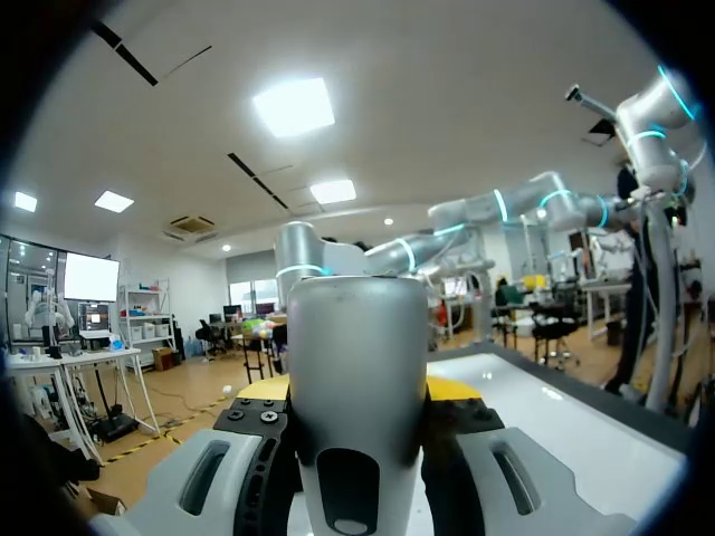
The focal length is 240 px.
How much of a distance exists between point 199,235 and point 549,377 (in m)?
5.17

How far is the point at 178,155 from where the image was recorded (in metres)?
1.66

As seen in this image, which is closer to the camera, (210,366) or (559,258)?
(210,366)

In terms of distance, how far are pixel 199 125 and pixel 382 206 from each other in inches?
126.06

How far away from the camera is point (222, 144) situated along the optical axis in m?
1.80

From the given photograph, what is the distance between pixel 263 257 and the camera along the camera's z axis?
512.6cm

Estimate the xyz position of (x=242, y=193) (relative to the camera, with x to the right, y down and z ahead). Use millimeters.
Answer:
(-1694, -1165, 2893)

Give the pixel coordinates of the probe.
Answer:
(359, 335)

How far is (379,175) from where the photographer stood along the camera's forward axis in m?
3.09

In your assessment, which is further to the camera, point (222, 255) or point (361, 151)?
point (222, 255)

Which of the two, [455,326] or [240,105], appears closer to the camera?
[240,105]

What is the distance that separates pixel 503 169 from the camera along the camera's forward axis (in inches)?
113.30

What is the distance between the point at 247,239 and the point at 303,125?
330.8cm

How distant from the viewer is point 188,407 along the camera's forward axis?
5.535ft

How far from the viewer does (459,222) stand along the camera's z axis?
29.89 inches

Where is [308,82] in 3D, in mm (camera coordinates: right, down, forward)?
(-401, -1438, 1279)

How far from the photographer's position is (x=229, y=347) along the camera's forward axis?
451.0cm

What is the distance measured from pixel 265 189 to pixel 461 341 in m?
4.01
